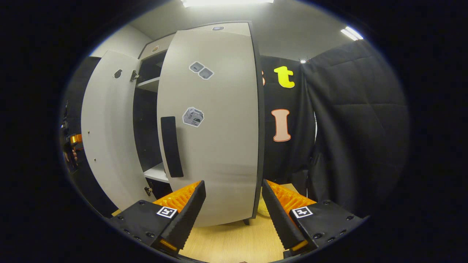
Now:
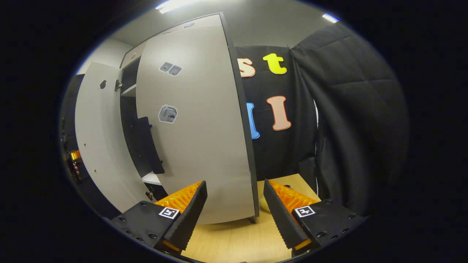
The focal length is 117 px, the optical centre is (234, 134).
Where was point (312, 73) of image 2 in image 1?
[318, 91]
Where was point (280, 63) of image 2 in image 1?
[289, 76]
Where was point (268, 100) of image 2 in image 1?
[273, 112]
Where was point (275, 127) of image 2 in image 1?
[275, 138]
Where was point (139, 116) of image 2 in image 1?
[160, 114]
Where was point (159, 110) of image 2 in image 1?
[184, 111]
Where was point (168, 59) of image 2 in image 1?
[198, 59]
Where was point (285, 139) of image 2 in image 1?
[283, 150]
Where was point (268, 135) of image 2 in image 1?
[268, 145]
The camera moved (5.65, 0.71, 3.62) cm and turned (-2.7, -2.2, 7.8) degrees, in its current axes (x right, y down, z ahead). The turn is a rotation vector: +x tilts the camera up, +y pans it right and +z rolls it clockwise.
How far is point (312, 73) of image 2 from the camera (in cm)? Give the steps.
Match in image 1: (318, 91)
Lens distortion: too large to triangulate
Depth ≈ 66.5 cm
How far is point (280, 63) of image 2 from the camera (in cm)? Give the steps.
Match in image 1: (289, 76)
Lens distortion: too large to triangulate
Depth ≈ 84.6 cm
